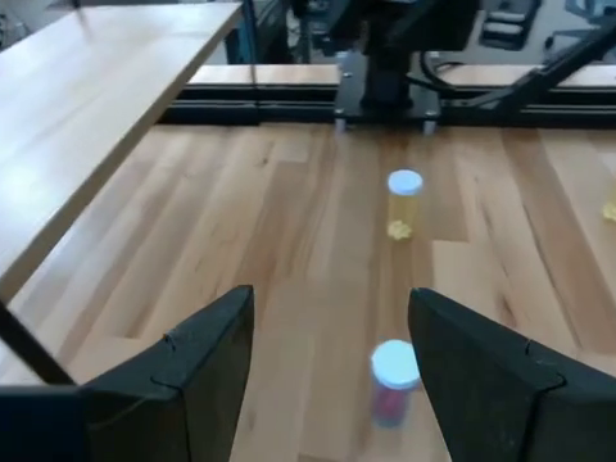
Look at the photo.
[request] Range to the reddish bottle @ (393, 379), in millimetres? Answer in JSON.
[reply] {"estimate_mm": 217}
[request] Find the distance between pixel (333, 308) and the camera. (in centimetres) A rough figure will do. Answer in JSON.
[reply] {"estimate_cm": 32}
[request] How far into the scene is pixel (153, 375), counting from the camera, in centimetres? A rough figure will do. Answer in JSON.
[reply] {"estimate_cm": 6}
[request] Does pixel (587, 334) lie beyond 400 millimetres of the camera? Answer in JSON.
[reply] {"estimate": false}
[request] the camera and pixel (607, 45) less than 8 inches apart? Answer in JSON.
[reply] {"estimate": false}
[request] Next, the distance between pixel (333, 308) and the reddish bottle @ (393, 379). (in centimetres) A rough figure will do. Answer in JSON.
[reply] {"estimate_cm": 11}
